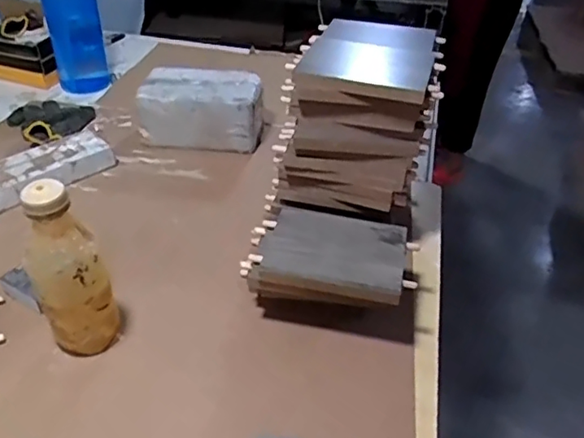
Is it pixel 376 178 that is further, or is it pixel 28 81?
pixel 28 81

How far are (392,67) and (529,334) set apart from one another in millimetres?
1297

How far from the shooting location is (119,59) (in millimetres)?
1373

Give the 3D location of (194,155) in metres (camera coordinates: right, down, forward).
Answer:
(-0.170, -0.111, 0.976)

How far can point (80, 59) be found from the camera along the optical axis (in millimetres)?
1196

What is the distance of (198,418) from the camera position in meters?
0.572

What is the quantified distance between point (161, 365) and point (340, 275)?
0.733 feet

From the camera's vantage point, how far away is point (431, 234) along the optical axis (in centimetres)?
81.6

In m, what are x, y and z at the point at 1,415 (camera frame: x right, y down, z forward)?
(-0.296, 0.200, 0.569)

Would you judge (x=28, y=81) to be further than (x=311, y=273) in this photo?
Yes

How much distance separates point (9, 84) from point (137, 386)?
881 mm

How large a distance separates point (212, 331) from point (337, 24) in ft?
1.637

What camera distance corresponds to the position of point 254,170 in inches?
35.84

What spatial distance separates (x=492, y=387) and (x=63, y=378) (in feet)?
4.521

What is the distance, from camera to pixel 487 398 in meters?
1.626

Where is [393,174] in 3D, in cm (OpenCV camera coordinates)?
(12.8, -5.6, 70.8)

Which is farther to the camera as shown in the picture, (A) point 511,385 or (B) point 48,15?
(A) point 511,385

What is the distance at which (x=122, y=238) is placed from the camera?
2.561 ft

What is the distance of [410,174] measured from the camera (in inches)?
28.56

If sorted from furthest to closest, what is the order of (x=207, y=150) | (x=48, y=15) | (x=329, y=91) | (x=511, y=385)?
(x=511, y=385)
(x=48, y=15)
(x=207, y=150)
(x=329, y=91)

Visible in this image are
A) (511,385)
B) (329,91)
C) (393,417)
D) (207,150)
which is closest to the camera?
(393,417)

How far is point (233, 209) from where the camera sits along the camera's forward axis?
2.735 feet

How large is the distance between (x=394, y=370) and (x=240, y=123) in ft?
1.644
